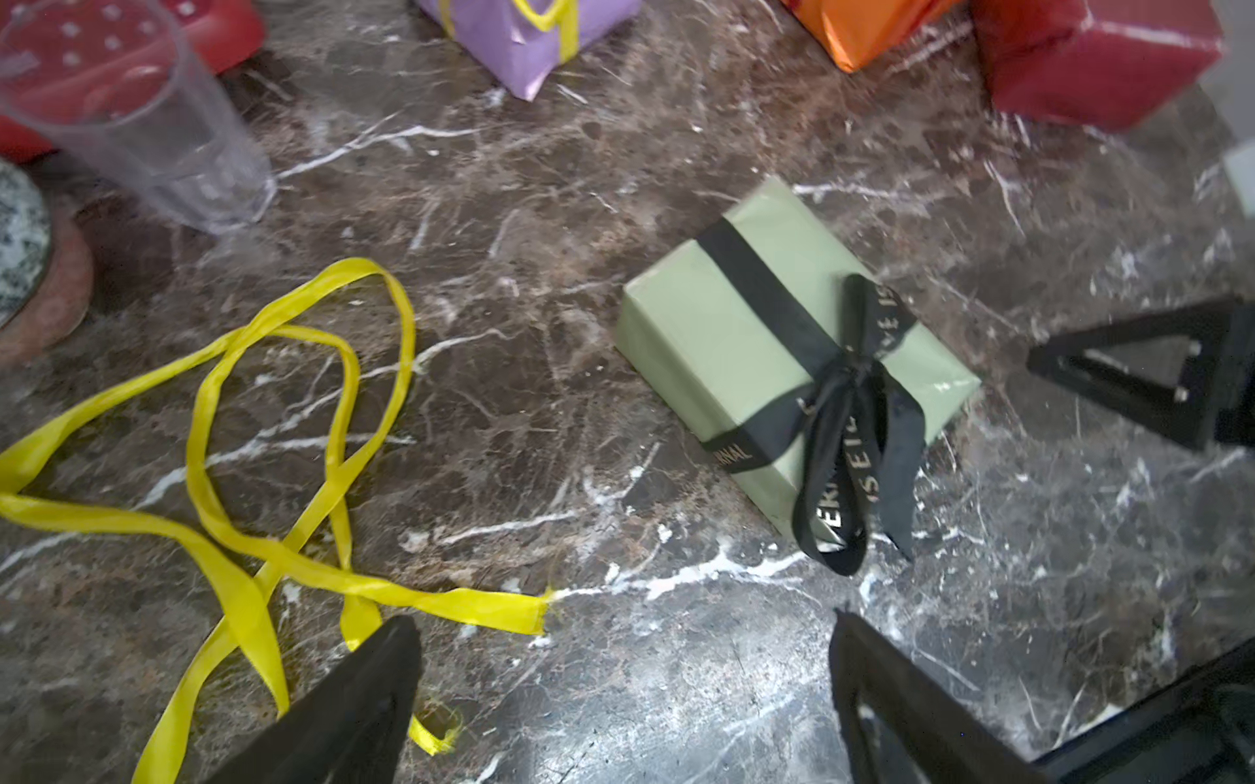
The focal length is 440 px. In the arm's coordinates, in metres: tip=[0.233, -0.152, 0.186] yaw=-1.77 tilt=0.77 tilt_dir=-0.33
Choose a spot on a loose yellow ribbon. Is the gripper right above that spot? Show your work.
Loose yellow ribbon: at (468, 602)
Spot straight below the gripper: (585, 572)
Gap right in the picture ≈ -0.067 m
Gap up in the picture ≈ -0.013 m
Picture right, in the arm's axes = (cos(yaw), sin(yaw)) = (cos(-1.77), sin(-1.77)) = (-0.198, -0.980)
Picture up, in the arm's axes = (-sin(yaw), cos(yaw)) = (0.980, -0.198)
Move = gap right * picture right + gap up * picture up = -0.067 * (-0.198, -0.980) + (-0.013) * (0.980, -0.198) = (0.001, 0.068) m
Target = tip + move = (0.233, -0.152) + (0.001, 0.068) = (0.234, -0.084) m
Distance to move = sqrt(0.001^2 + 0.068^2) = 0.068 m
Lined up (within 0.02 m)? 0.068 >= 0.02, so no
